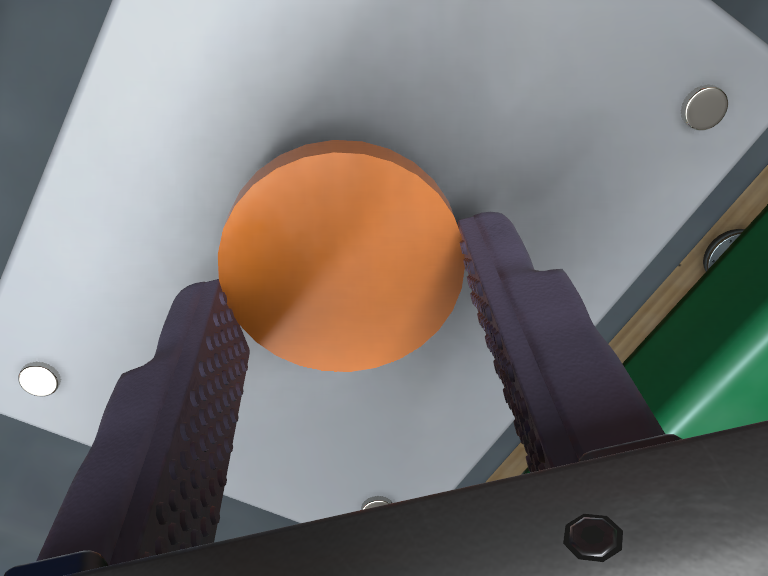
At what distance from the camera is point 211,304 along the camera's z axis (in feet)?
0.457

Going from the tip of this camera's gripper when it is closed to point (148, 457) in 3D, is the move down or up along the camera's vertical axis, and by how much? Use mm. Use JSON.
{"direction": "down", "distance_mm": 25}

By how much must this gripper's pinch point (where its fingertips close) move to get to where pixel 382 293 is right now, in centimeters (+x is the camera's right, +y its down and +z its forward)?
(0.7, 0.1, -0.2)

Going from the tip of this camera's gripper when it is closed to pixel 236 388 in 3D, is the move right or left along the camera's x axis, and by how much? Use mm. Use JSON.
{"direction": "left", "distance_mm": 22}

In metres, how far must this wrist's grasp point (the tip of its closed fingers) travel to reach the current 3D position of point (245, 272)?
0.023

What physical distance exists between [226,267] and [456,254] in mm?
48

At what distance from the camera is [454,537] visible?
0.199 feet

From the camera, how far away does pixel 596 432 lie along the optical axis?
0.084 meters

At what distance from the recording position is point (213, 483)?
0.378ft

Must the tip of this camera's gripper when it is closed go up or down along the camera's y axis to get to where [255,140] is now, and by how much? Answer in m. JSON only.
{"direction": "up", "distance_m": 0.033}

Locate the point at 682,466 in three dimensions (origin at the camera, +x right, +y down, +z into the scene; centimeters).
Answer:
(2.6, 1.6, 6.1)

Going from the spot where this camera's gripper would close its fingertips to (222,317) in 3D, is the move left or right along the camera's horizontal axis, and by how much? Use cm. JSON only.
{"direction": "left", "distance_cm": 2.6}

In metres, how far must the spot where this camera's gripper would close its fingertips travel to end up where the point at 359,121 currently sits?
0.037

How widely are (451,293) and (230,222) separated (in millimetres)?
49

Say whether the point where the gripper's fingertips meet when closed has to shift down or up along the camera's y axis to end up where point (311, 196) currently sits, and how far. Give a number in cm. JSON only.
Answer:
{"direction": "up", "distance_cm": 1.8}

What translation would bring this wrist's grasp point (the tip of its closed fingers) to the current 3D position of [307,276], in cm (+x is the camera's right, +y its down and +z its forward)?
(-0.9, -0.2, -0.5)

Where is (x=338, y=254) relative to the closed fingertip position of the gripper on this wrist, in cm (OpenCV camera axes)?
(-0.2, -0.7, -0.8)

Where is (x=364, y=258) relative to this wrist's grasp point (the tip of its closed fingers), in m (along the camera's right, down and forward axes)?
(0.003, -0.006, -0.007)

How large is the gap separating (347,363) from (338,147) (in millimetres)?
50

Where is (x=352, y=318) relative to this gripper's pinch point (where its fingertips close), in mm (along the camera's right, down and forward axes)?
(1, 7, 0)
